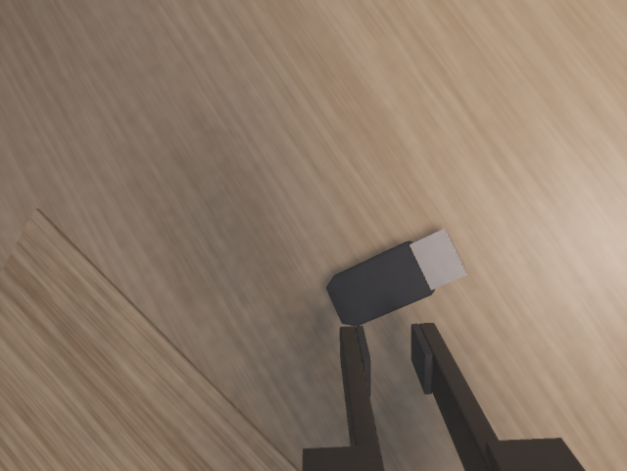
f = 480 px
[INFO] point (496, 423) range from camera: 205 mm
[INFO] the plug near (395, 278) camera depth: 202 mm
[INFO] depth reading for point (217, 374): 252 mm
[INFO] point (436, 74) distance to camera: 209 mm
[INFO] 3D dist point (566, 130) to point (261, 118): 136 mm
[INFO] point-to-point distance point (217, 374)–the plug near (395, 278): 112 mm
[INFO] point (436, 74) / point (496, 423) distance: 151 mm
